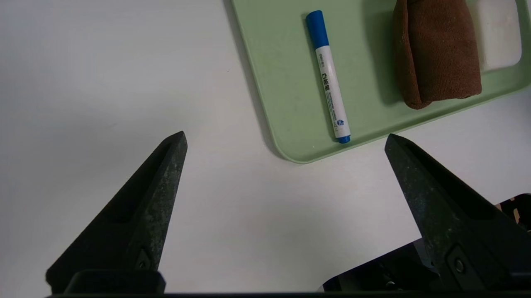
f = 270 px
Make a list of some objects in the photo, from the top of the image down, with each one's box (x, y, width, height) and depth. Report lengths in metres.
1. green tray: [233, 0, 298, 163]; 0.289 m
2. brown cloth: [393, 0, 89, 109]; 0.269 m
3. white plastic object: [468, 0, 54, 72]; 0.318 m
4. blue and white marker: [306, 10, 45, 134]; 0.283 m

